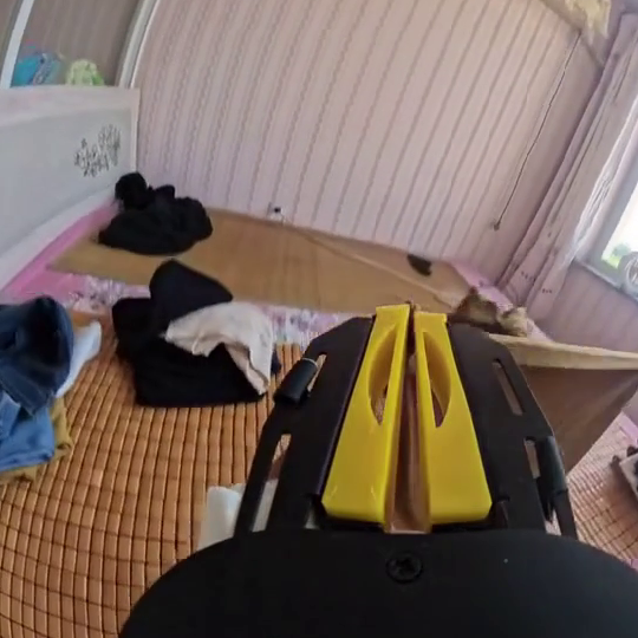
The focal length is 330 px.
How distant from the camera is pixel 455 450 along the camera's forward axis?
0.217 ft

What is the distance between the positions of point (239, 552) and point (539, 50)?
94.74 inches

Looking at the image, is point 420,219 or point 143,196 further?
point 420,219

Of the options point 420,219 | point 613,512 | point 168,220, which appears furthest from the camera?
point 420,219

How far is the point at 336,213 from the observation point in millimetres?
1656

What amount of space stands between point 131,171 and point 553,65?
8.077ft

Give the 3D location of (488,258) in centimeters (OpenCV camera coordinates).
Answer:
(108.4, -40.0, 193.2)

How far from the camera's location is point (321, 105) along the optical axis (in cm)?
140.7

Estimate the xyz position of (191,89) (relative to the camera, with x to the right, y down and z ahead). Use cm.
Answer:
(-66.3, -102.7, 131.4)

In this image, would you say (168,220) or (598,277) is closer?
(168,220)

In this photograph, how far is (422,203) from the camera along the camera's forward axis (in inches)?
66.59

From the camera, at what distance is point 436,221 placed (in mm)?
1755

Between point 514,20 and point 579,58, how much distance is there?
0.603 m

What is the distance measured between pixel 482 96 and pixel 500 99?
0.417 feet

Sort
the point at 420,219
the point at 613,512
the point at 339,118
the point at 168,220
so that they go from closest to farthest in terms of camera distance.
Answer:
1. the point at 613,512
2. the point at 168,220
3. the point at 339,118
4. the point at 420,219

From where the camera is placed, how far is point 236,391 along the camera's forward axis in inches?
25.56

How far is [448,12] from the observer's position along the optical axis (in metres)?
1.176

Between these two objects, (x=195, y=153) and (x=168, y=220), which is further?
(x=195, y=153)

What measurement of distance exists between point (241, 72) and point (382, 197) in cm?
94.6

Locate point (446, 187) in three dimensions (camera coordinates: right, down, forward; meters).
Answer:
(0.677, -0.741, 1.660)

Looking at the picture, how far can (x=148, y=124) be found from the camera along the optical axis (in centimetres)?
137.3

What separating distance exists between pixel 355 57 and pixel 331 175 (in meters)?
0.601

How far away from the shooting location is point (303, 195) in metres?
1.599
